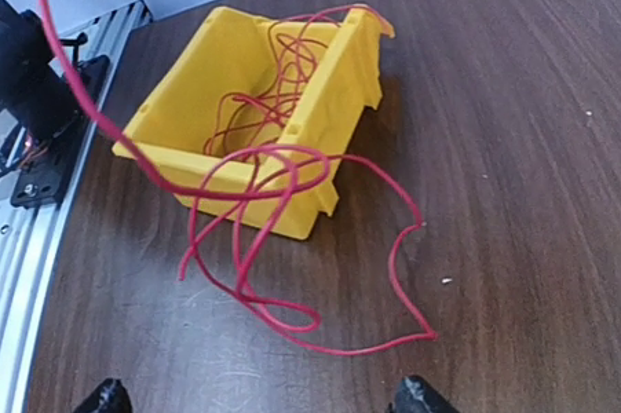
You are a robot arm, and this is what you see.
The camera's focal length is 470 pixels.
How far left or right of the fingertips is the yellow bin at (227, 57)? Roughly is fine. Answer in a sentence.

The lateral shift required before the jaws line up with the yellow bin at (227, 57) is 2 centimeters to the left.

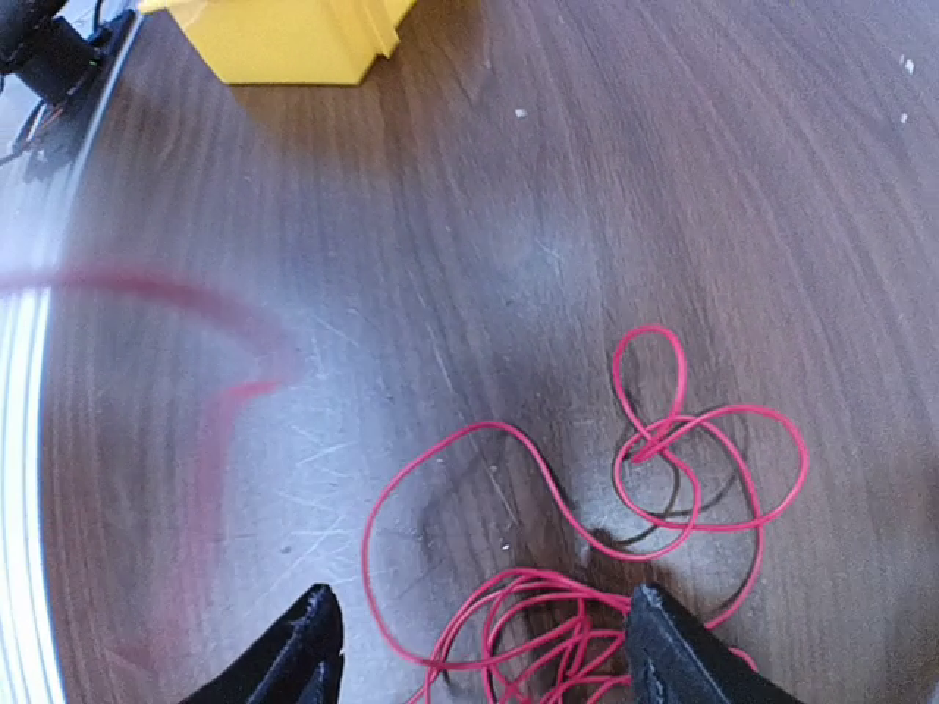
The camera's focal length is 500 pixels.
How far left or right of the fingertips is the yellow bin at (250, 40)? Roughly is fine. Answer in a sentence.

The lateral shift required before the jaws line up with the yellow bin at (250, 40) is 12 centimeters to the left.

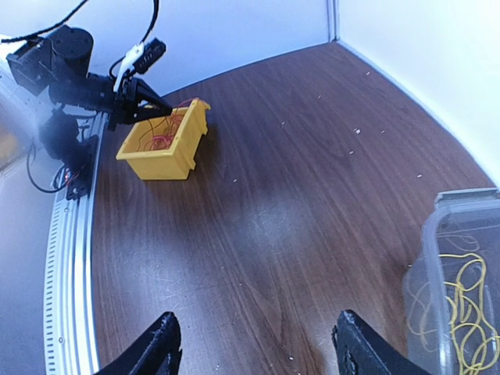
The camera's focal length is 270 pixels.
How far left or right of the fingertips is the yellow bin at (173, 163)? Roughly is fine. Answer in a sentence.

The lateral shift required before the jaws line up with the yellow bin at (173, 163) is 13 centimeters to the left.

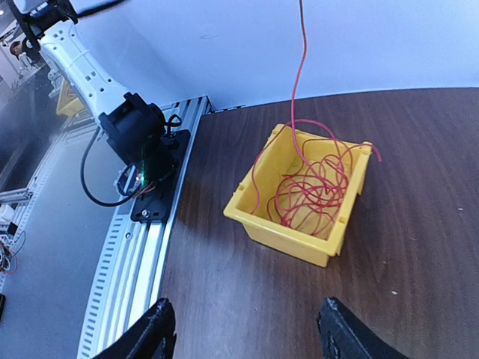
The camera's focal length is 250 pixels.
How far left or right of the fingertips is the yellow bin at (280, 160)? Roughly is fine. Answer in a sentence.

The lateral shift required before the jaws line up with the yellow bin at (280, 160) is 5 centimeters to the right.

